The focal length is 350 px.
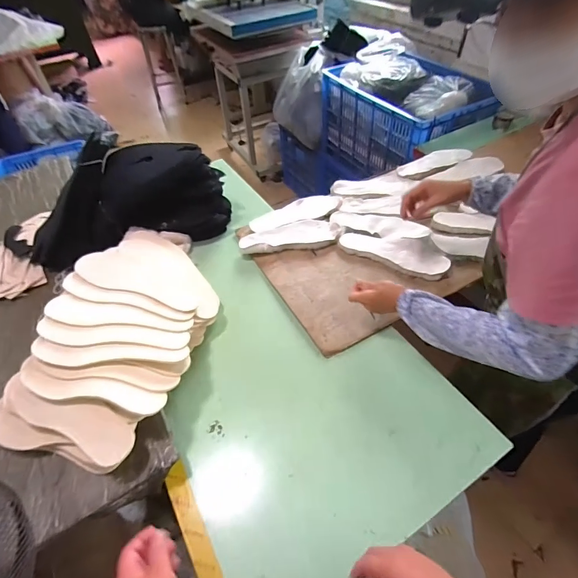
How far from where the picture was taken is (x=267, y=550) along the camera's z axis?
524mm

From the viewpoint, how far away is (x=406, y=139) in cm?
131.7

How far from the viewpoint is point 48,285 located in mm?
850

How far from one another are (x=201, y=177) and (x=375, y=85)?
3.204ft

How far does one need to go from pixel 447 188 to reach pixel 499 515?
1.083 m

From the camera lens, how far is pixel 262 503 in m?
0.564

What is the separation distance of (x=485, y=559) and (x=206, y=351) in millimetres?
1087

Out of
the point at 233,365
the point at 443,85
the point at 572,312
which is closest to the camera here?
the point at 572,312

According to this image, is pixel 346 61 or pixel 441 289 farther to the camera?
pixel 346 61

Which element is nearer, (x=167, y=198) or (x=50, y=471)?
(x=50, y=471)

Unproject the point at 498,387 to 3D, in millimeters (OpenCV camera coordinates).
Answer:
(404, 189, 679)

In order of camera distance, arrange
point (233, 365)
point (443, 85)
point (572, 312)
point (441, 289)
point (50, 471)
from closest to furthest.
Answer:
1. point (572, 312)
2. point (50, 471)
3. point (233, 365)
4. point (441, 289)
5. point (443, 85)

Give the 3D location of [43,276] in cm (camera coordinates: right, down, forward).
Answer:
(-59.7, -3.1, 85.7)

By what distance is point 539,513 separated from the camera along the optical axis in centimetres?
110.6

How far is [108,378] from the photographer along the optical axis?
59.9 centimetres

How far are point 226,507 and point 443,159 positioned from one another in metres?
1.124

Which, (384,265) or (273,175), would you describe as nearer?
(384,265)

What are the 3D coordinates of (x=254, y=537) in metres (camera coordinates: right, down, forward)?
(-0.052, 0.378, 0.536)

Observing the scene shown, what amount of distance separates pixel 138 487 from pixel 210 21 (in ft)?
7.156

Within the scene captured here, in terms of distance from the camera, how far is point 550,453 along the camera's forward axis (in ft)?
3.790

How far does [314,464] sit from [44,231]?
849mm

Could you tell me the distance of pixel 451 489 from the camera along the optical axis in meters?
0.570

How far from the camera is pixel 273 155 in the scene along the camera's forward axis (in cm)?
231.1
